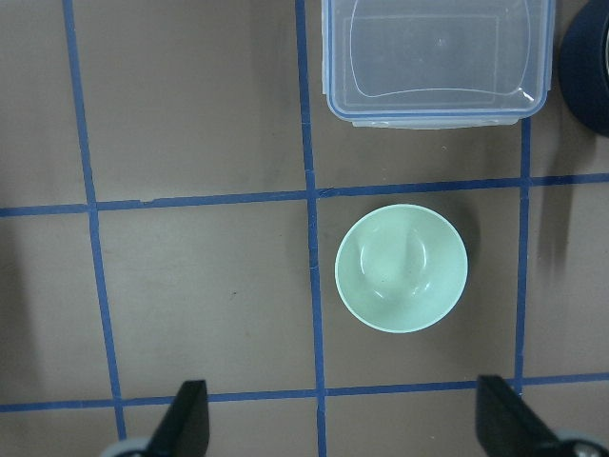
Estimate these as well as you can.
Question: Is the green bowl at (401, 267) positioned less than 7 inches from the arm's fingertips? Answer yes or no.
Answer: No.

